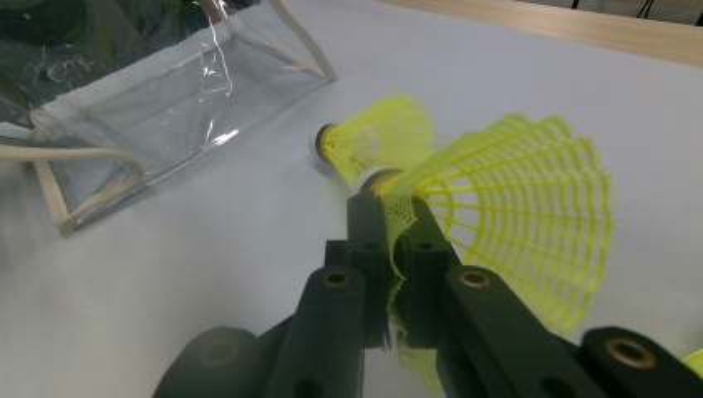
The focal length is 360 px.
* **the spot at pixel <213, 82> range from camera (centimeters):** 37.2
* **deeper object, the spot at pixel <569, 50> vs the spot at pixel <415, 372>:** spot at pixel <569, 50>
* **closer: the spot at pixel <173, 214> or the spot at pixel <458, 289>:** spot at pixel <458, 289>
* **the spot at pixel <93, 317> camera distance (centimeters):** 20.3
